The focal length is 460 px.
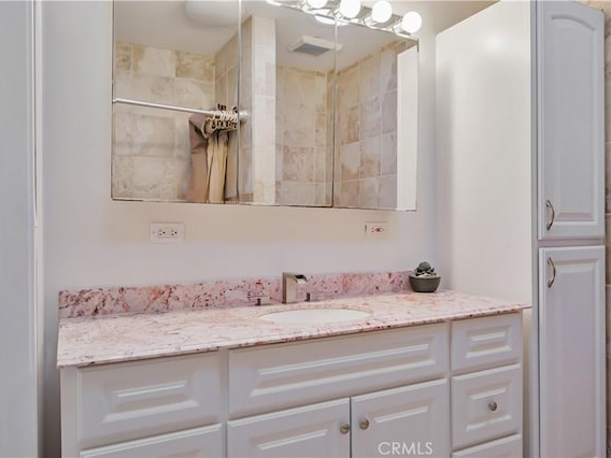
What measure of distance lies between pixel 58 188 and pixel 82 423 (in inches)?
31.7

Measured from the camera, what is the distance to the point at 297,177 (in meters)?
1.88

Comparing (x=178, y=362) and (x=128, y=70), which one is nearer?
(x=178, y=362)

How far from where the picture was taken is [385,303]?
1820 mm

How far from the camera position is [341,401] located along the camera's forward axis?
4.49 feet

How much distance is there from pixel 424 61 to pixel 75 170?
164 centimetres

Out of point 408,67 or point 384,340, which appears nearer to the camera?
point 384,340

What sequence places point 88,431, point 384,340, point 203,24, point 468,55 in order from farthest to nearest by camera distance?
point 468,55, point 203,24, point 384,340, point 88,431

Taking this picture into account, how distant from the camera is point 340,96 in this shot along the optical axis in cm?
195

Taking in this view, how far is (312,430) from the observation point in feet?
4.36

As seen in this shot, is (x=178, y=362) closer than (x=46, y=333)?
Yes

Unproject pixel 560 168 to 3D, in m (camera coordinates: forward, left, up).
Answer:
(1.87, -1.05, 0.25)

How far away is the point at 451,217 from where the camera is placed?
218cm

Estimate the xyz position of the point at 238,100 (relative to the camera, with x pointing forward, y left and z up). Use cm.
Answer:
(175, 25, 49)

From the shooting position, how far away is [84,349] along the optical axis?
3.77ft

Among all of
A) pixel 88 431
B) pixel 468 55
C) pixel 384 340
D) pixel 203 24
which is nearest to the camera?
pixel 88 431

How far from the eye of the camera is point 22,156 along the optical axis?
2.48ft

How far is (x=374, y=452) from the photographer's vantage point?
1426 millimetres

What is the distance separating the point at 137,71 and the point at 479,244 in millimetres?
1555

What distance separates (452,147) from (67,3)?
1.66 meters

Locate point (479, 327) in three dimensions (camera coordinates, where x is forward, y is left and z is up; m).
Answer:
(1.64, -0.62, -0.35)

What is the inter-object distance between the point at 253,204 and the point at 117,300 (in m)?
0.59

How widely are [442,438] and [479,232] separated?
2.96ft
